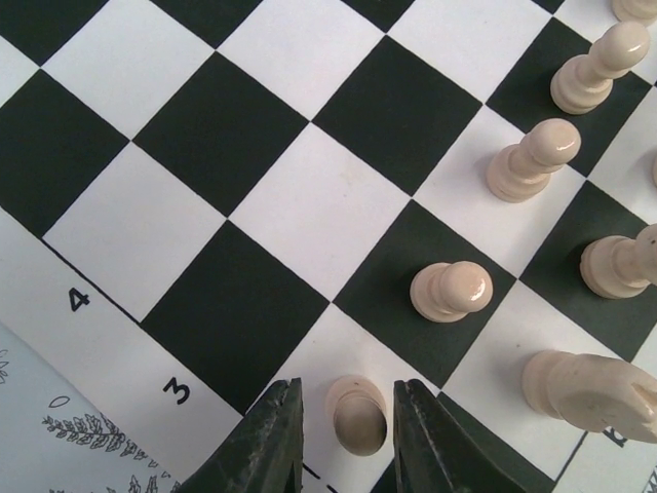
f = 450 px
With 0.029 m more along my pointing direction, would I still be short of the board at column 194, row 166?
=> Yes.
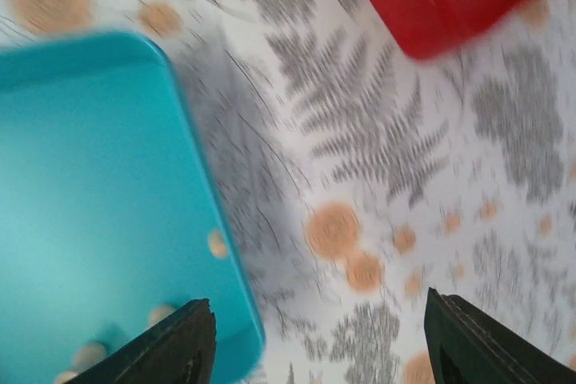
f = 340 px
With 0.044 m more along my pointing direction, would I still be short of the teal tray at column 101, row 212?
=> Yes.
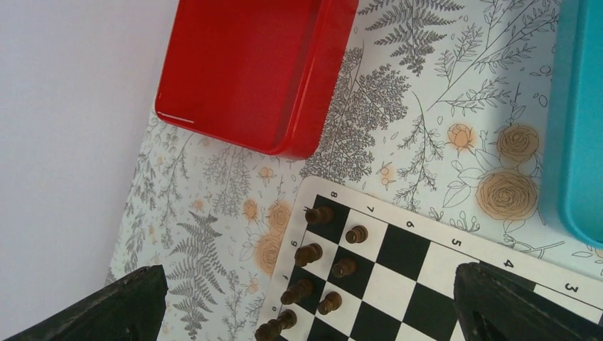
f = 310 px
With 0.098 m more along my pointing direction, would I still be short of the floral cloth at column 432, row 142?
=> Yes.
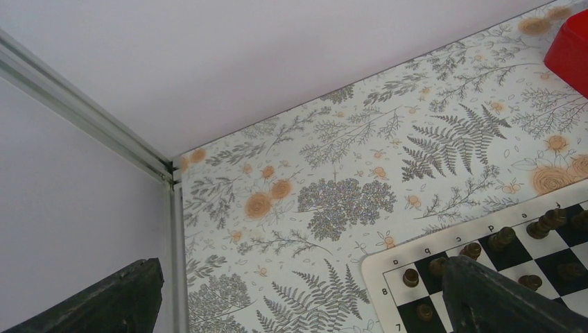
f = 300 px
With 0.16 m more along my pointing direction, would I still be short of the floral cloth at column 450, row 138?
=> Yes.
